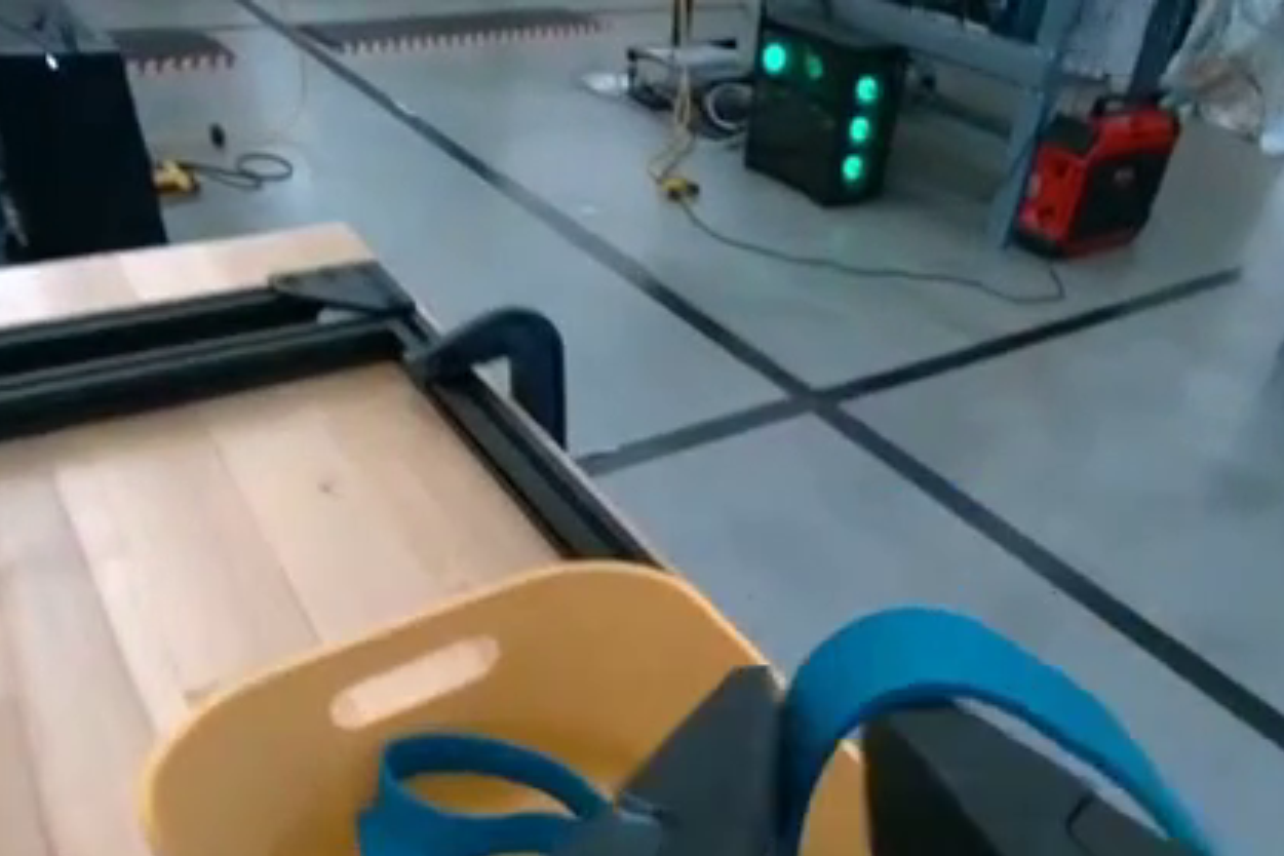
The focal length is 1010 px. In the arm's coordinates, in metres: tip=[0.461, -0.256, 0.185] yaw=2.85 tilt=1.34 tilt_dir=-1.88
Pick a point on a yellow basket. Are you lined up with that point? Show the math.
Yellow basket: pixel (565, 663)
Where the gripper would land if lowered straight down: (805, 724)
Error right in the image ≈ -0.042 m
Error up in the image ≈ 0.141 m
Image right, in the arm's axes = (cos(yaw), sin(yaw)) = (cos(2.85), sin(2.85)) = (-0.958, 0.287)
Image up, in the arm's axes = (-sin(yaw), cos(yaw)) = (-0.287, -0.958)
Move = error right × image right + error up × image up = -0.042 × (-0.958, 0.287) + 0.141 × (-0.287, -0.958) = (0.000, -0.147) m
Target = tip + move = (0.461, -0.256) + (0.000, -0.147) = (0.461, -0.403) m
Length of the move = √(0.000² + (-0.147)²) = 0.147 m
Lined up (within 0.02 m)? 0.147 ≥ 0.02, so no
